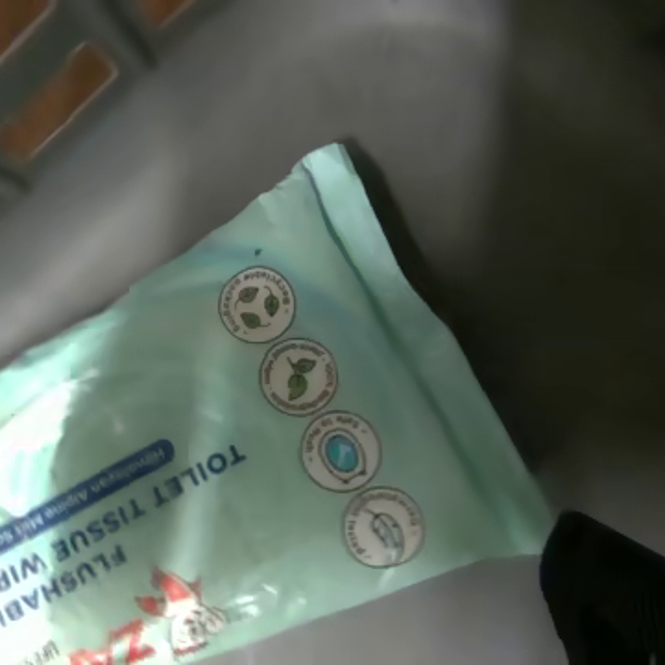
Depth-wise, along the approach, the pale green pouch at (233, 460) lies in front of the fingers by 1.7 cm.
